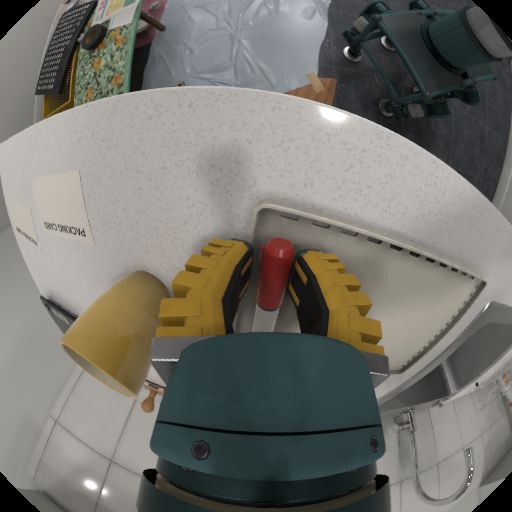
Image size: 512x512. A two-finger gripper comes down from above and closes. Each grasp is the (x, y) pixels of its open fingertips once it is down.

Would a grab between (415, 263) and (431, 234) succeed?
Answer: Yes

